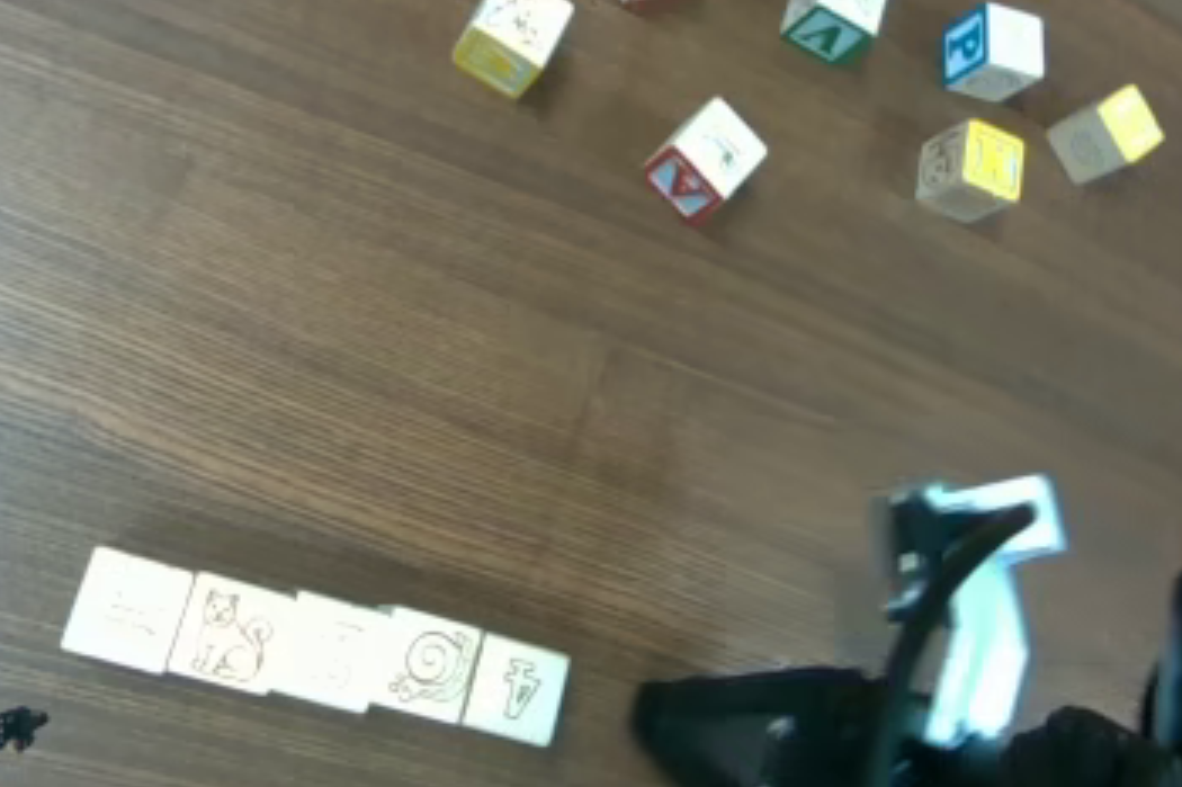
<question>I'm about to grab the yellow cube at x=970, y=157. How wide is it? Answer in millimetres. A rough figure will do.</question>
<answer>43</answer>
